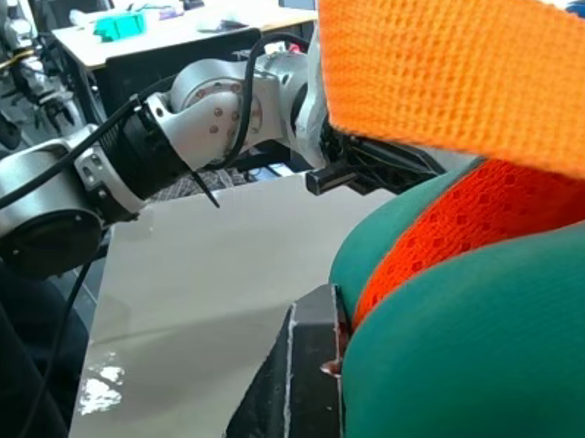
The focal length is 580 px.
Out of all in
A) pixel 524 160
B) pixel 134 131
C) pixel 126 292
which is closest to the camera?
pixel 524 160

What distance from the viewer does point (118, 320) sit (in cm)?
52.6

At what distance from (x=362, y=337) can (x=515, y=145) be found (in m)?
0.026

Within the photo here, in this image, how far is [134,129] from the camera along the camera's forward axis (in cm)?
38.5

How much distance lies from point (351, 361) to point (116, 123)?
357 millimetres

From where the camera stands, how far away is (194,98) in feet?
1.260

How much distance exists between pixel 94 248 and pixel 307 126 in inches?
6.95

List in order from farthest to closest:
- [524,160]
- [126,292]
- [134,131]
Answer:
[126,292] > [134,131] > [524,160]

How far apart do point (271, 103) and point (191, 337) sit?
0.672 feet

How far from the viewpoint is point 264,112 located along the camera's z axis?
39.1 cm

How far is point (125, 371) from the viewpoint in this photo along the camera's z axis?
448 millimetres

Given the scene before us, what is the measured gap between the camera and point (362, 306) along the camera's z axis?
3.08 inches

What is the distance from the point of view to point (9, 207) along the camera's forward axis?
1.200ft

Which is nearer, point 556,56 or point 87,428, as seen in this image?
point 556,56

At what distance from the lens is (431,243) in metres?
0.070

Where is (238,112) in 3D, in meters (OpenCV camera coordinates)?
(-0.036, -0.071, 0.387)

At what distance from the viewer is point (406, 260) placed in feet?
0.236

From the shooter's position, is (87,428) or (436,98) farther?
(87,428)

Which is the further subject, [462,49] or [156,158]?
[156,158]

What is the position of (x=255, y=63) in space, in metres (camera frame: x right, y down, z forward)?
(-0.024, -0.105, 0.394)

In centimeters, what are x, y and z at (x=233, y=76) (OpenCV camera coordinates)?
(-3.9, -9.5, 39.0)

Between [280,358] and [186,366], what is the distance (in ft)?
1.269
